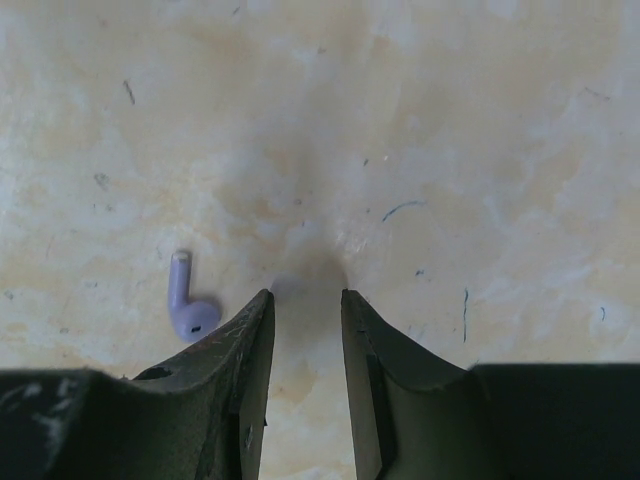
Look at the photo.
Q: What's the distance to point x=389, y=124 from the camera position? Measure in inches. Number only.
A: 5.6
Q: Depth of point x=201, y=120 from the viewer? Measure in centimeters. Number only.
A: 13.3
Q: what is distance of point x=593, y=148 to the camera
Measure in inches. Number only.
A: 6.0
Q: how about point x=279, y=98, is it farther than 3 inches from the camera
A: Yes
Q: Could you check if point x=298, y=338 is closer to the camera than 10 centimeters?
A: No
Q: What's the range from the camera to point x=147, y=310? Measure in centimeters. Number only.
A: 14.7
